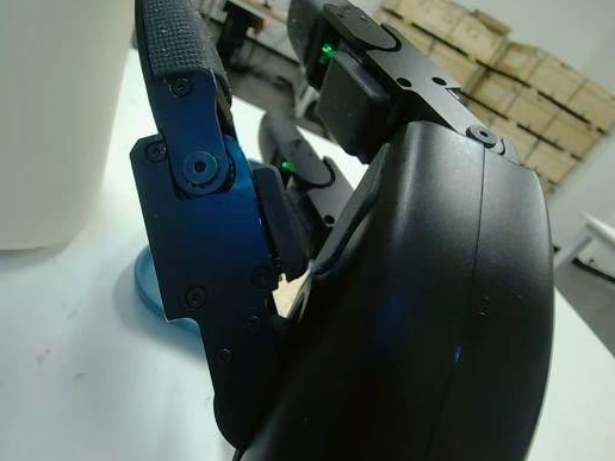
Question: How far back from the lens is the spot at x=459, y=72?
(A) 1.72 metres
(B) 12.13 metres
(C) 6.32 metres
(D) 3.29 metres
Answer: D

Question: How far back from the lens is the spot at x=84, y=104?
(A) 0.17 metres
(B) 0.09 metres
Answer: A

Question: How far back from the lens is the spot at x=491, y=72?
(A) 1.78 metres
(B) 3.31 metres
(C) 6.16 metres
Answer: B

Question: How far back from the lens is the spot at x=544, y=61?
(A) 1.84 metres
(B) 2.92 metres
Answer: B

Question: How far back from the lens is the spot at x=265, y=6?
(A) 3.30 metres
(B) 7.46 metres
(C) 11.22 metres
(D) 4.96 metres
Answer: A

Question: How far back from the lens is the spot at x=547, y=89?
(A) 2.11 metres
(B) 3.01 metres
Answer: B

